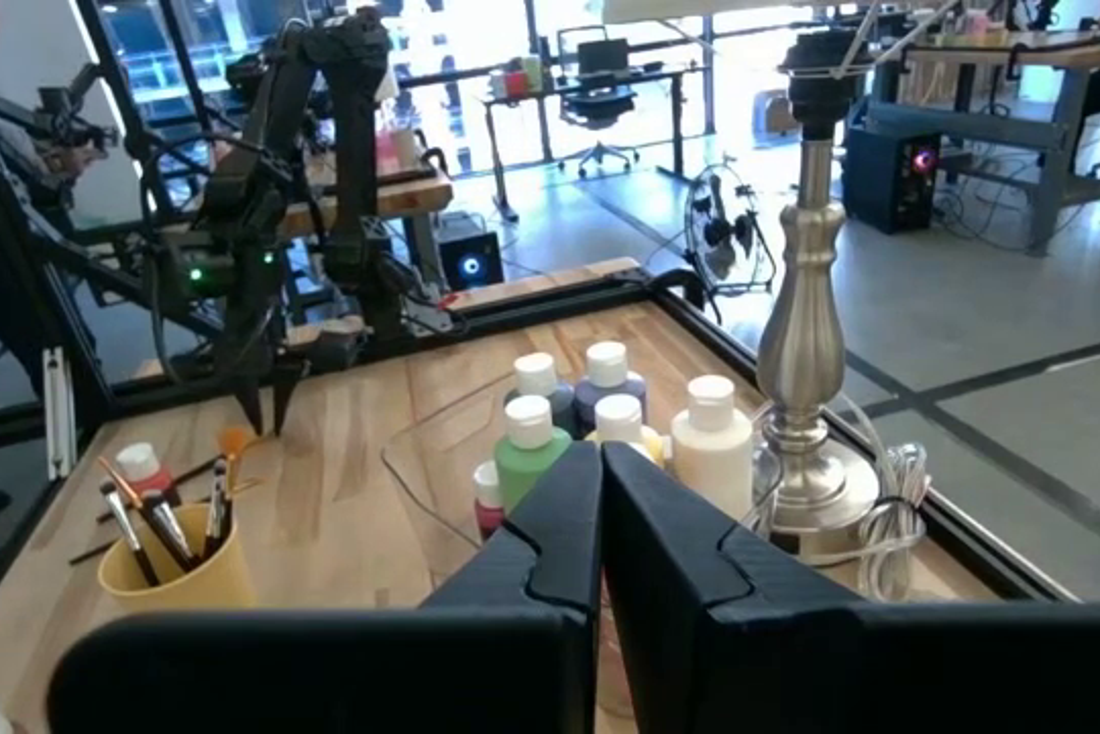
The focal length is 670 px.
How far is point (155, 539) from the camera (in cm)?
43.9
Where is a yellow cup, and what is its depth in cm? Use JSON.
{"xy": [214, 588], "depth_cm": 40.9}
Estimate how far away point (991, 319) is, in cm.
243.5
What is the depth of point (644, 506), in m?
0.081
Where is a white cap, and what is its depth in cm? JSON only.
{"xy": [526, 408], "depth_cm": 39.7}
